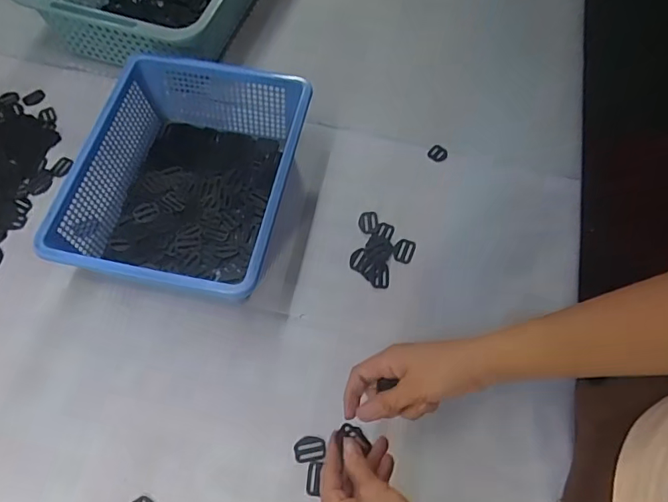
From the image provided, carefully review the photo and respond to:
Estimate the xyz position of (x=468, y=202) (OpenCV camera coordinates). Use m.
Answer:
(0.176, -0.063, 0.674)

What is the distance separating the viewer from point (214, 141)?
0.705 m

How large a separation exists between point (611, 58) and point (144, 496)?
3.091ft

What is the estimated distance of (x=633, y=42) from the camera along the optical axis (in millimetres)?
858

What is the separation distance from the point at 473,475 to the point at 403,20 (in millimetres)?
890

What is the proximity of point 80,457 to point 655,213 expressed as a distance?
1050 mm

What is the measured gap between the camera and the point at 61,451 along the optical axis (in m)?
0.504

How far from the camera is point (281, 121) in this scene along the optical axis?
0.675m

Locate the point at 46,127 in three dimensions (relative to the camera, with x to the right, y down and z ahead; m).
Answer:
(-0.407, -0.174, 0.699)

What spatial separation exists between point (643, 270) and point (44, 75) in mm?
1120

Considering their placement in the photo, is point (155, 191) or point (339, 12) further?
point (339, 12)

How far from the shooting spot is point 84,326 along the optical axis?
57.6 cm

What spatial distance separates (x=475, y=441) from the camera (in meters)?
0.520

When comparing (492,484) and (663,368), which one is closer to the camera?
(663,368)

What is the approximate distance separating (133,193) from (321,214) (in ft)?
0.787

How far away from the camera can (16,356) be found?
0.552 metres

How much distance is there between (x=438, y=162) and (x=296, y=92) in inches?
8.41

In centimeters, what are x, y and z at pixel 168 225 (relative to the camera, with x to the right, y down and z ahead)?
(-20.7, -3.1, 62.3)

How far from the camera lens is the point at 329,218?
634 millimetres

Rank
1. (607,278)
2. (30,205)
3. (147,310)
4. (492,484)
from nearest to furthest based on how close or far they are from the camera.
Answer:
(492,484) → (147,310) → (30,205) → (607,278)

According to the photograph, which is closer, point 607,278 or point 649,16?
point 649,16

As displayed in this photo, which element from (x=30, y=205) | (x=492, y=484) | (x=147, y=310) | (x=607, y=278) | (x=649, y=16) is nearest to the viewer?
(x=492, y=484)

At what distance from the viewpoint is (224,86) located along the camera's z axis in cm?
64.7
